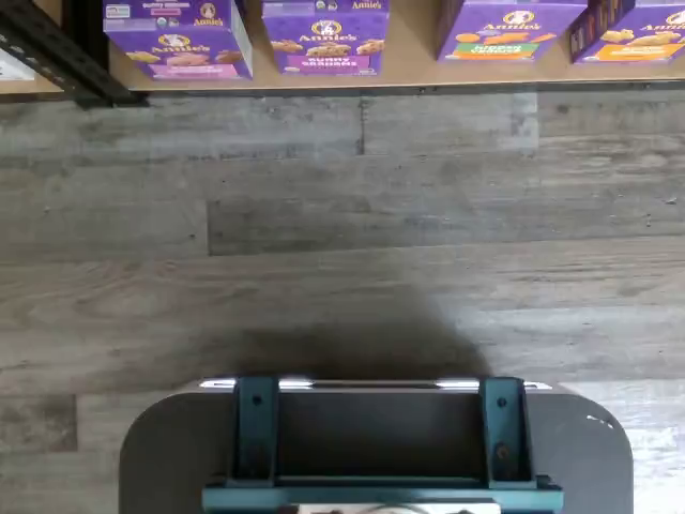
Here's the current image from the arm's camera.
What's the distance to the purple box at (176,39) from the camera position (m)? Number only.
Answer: 0.728
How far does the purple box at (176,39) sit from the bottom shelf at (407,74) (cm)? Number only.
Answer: 32.8
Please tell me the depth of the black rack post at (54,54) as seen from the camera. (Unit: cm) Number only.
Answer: 76.8
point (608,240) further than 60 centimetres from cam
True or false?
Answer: true
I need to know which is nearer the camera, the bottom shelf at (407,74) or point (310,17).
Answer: point (310,17)
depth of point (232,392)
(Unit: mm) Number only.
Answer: 633
